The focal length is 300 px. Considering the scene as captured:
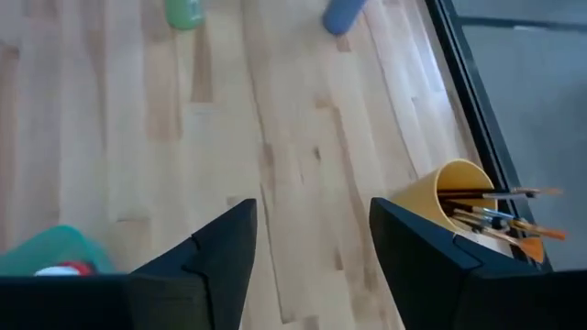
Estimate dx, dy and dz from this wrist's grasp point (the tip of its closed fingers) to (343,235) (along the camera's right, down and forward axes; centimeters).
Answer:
(5.6, 7.6, 27.9)

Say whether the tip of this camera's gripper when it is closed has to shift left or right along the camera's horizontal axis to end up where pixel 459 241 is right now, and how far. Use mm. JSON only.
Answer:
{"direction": "right", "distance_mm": 30}

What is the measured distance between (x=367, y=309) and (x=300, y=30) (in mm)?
409

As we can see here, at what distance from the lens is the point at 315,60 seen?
458mm

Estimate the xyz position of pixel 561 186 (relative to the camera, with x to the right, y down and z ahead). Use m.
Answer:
(1.535, 0.140, 1.679)

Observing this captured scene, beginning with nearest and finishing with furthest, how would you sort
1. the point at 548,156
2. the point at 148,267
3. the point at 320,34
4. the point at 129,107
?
1. the point at 148,267
2. the point at 129,107
3. the point at 320,34
4. the point at 548,156

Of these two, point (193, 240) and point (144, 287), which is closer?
point (144, 287)

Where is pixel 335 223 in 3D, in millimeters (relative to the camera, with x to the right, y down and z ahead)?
(56, 80, 390)

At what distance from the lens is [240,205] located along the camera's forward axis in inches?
3.90

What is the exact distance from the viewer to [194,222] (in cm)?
34.9

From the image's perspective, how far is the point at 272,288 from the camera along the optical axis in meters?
0.348

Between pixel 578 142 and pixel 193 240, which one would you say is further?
pixel 578 142

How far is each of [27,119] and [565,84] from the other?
270.0 centimetres

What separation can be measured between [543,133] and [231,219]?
7.492ft

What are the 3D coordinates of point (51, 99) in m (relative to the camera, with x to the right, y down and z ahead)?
(-0.284, -0.074, 0.349)

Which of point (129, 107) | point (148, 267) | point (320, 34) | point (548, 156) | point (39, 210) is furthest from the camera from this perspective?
point (548, 156)

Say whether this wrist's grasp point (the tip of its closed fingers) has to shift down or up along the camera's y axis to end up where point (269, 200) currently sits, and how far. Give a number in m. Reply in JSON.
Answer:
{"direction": "down", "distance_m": 0.030}

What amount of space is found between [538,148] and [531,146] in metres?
0.051

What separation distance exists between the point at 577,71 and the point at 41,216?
2.878 m

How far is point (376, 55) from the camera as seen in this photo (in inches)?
19.30

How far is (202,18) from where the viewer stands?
1.392 ft

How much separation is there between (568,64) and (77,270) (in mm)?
2827

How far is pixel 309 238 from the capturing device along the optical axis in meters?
0.375

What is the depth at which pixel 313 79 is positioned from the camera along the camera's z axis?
0.446 m

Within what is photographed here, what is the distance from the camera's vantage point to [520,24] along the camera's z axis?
6.662ft

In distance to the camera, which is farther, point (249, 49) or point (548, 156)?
point (548, 156)

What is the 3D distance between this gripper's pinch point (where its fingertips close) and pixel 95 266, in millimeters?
251
